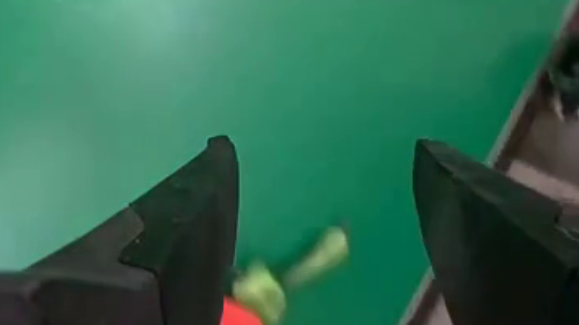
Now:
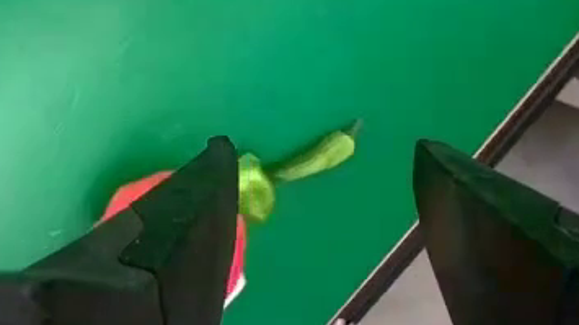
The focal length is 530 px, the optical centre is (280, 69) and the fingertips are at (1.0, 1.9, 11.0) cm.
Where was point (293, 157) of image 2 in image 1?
[295, 257]
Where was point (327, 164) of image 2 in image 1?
[327, 262]
